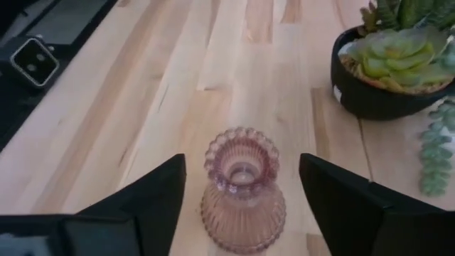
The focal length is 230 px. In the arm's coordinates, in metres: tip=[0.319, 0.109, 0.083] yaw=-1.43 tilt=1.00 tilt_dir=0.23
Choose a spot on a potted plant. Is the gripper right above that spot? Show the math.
Potted plant: pixel (394, 52)
Spot straight below the gripper: (254, 221)
Error right in the picture ≈ 0.115 m
Error up in the picture ≈ 0.101 m
Picture right, in the arm's axes = (cos(yaw), sin(yaw)) = (cos(-1.43), sin(-1.43)) = (0.140, -0.990)
Picture up, in the arm's axes = (-sin(yaw), cos(yaw)) = (0.990, 0.140)
Move = error right * picture right + error up * picture up = 0.115 * (0.140, -0.990) + 0.101 * (0.990, 0.140) = (0.116, -0.100) m
Goal = tip + move = (0.319, 0.109) + (0.116, -0.100) = (0.435, 0.009) m
Distance to move = sqrt(0.116^2 + (-0.100)^2) = 0.153 m
Lined up (within 0.02 m)? 0.153 >= 0.02, so no
